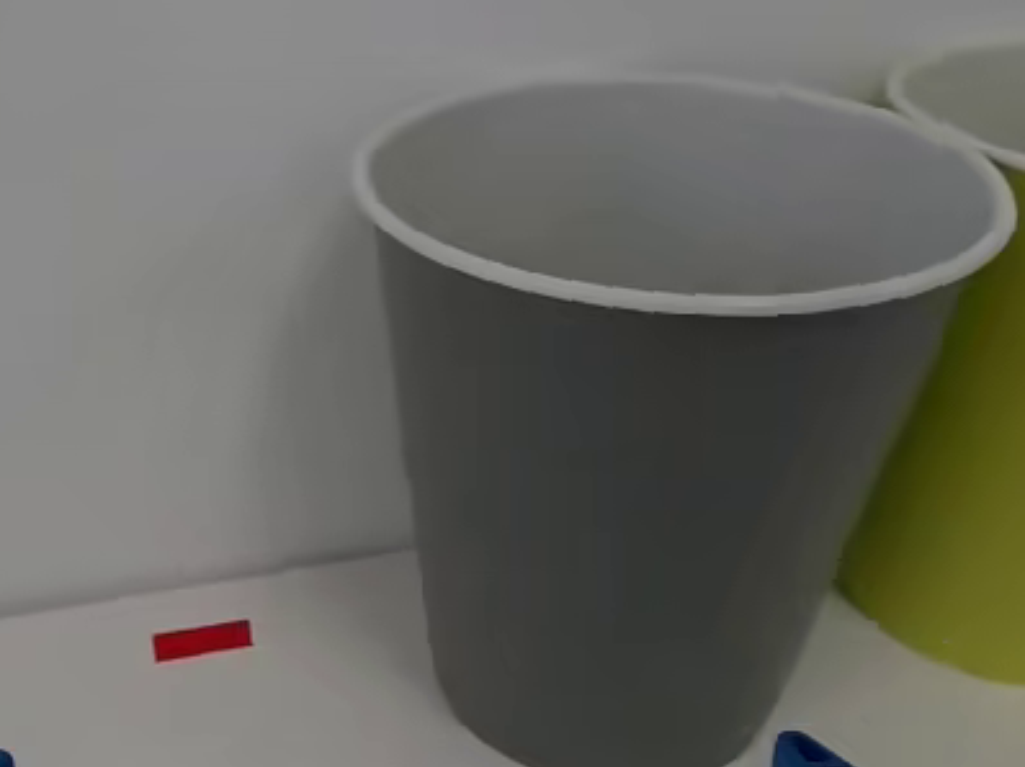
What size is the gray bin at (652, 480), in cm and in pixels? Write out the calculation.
Actual size ≈ 26.3 cm
Opposite edges: (664, 78), (769, 713)
Size in pixels = sqrt((769 - 664)^2 + (713 - 78)^2) = 644 px
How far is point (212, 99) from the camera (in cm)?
38.6
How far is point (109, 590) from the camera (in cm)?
50.7
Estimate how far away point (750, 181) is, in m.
0.41
